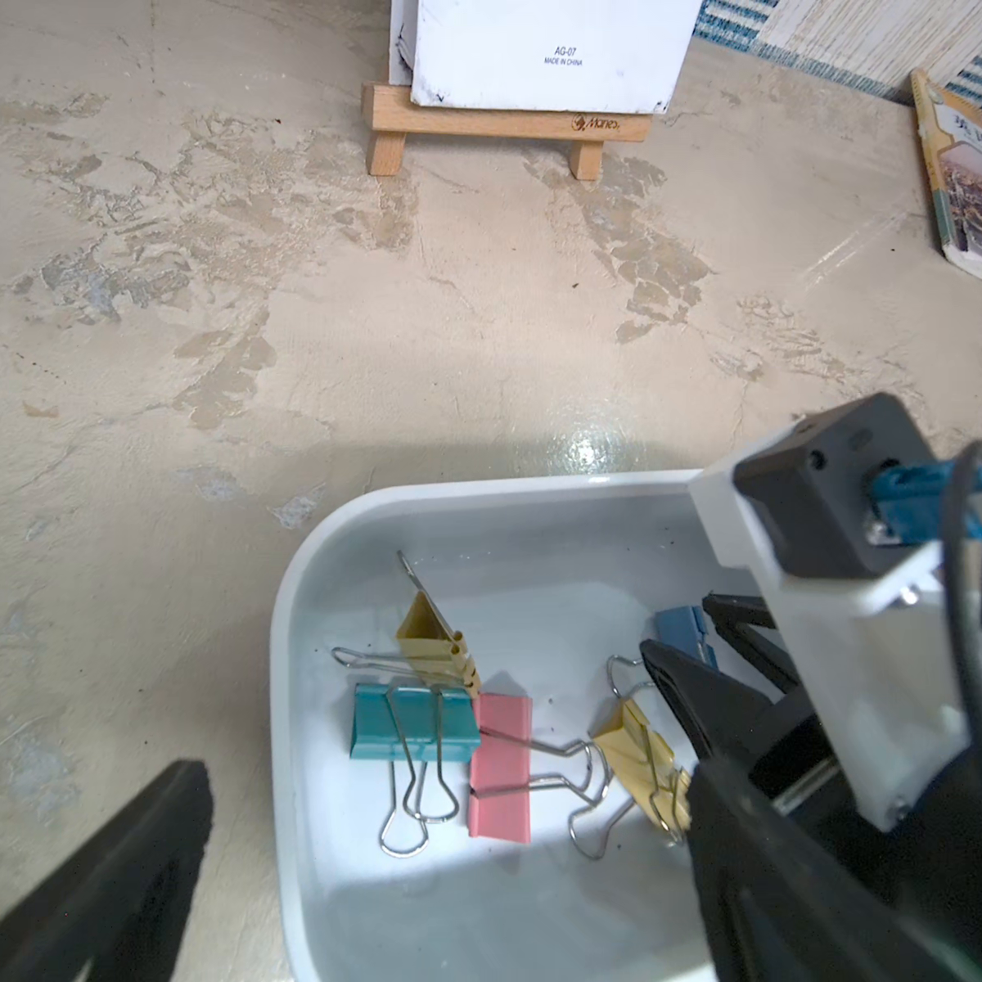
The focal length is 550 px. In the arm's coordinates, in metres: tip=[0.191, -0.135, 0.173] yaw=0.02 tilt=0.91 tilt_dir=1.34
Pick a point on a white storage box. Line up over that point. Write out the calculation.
White storage box: at (290, 611)
Spot straight below the gripper: (348, 752)
Error right in the picture ≈ -0.028 m
Error up in the picture ≈ 0.041 m
Picture right, in the arm's axes = (cos(yaw), sin(yaw)) = (cos(0.02), sin(0.02)) = (1.000, 0.020)
Picture up, in the arm's axes = (-sin(yaw), cos(yaw)) = (-0.020, 1.000)
Move = error right × picture right + error up × picture up = -0.028 × (1.000, 0.020) + 0.041 × (-0.020, 1.000) = (-0.029, 0.040) m
Target = tip + move = (0.191, -0.135) + (-0.029, 0.040) = (0.162, -0.095) m
Length of the move = √((-0.029)² + 0.040²) = 0.049 m
Lined up before the move (within 0.02 m)? 0.049 ≥ 0.02, so no
